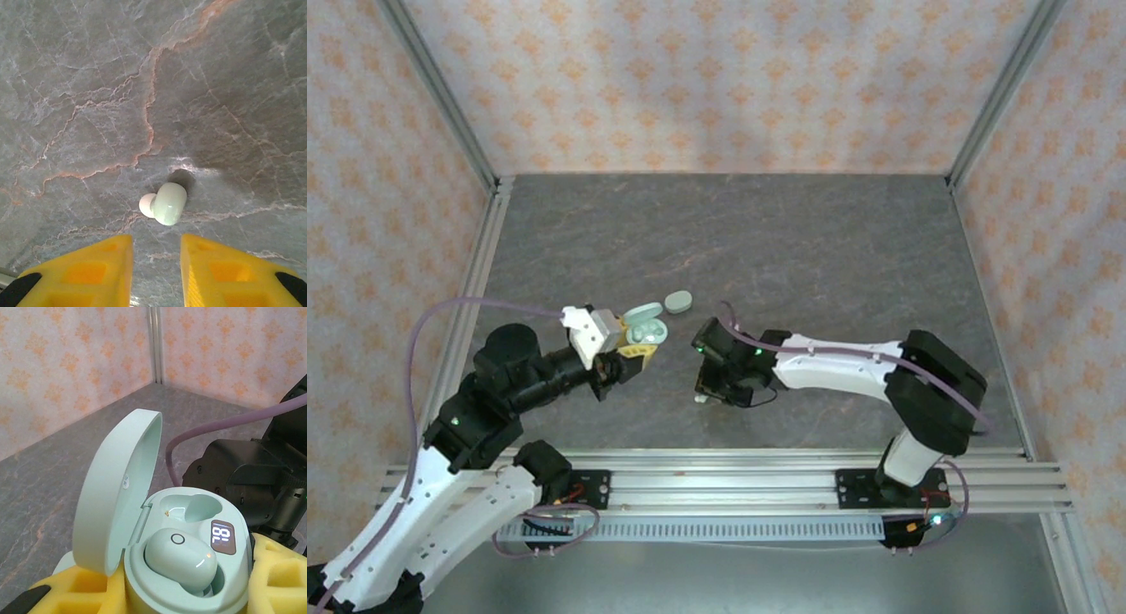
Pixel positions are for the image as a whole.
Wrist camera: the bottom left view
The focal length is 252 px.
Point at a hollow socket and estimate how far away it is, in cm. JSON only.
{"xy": [189, 507], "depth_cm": 10.5}
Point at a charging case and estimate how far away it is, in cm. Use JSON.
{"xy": [167, 598], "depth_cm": 6.2}
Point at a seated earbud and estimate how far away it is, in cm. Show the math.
Pixel: (180, 553)
Edges: (148, 539), (213, 577)
Size in the image = √((213 - 148)² + (577 - 539)²) = 75 px
Physical size ≈ 2.1 cm
Depth = focal length · physical size / size in the image = 252 · 2.1 / 75 = 7.1 cm
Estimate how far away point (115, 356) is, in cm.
81.5
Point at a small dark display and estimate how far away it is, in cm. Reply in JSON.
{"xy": [223, 537], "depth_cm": 8.4}
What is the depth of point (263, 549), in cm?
7.8
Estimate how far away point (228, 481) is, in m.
0.17
